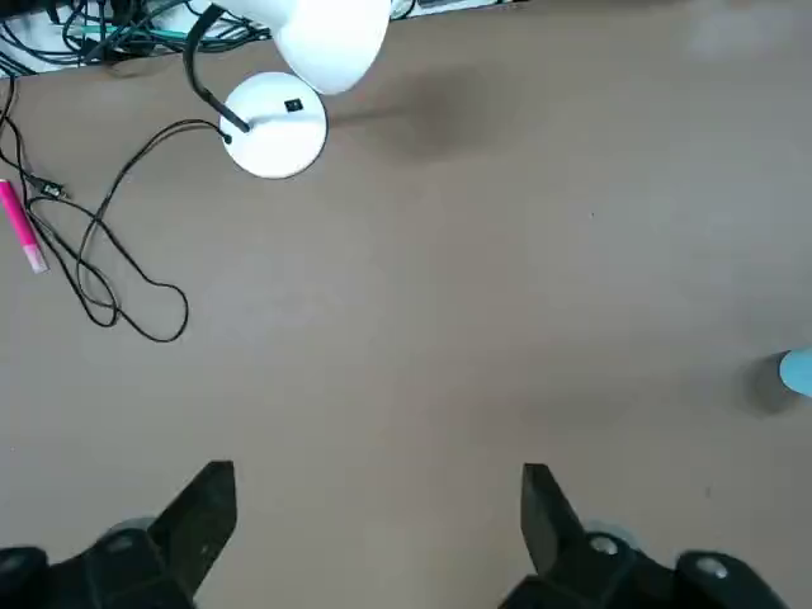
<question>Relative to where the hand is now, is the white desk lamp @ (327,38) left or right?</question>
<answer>left</answer>
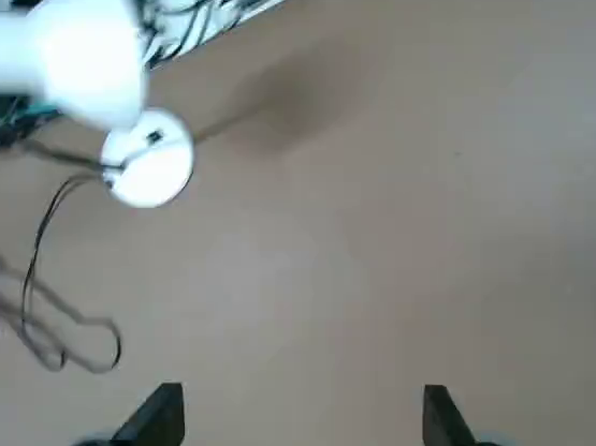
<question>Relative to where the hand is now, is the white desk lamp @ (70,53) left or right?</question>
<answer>left</answer>
